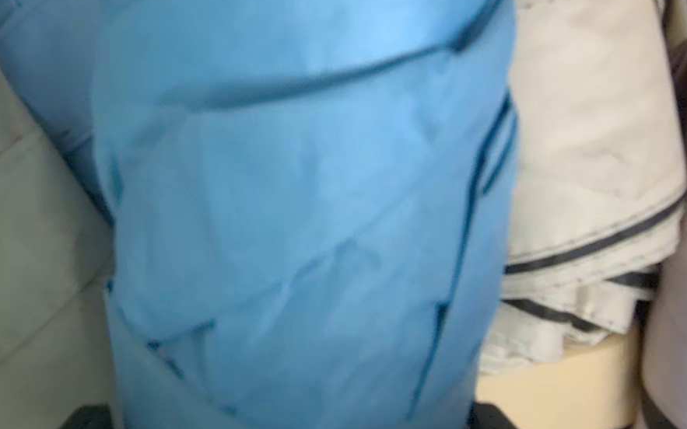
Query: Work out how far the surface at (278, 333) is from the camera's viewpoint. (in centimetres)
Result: Close to 7.0 cm.
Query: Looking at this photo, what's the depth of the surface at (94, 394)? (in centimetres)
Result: The camera is 11.4 cm from the surface at (94, 394).
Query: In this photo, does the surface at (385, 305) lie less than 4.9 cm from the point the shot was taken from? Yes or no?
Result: No.
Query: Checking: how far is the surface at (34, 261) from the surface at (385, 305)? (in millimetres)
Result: Straight line: 74 mm.
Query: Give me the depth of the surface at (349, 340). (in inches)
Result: I'd estimate 2.8 in.
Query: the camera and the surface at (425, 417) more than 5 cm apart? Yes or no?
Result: Yes.
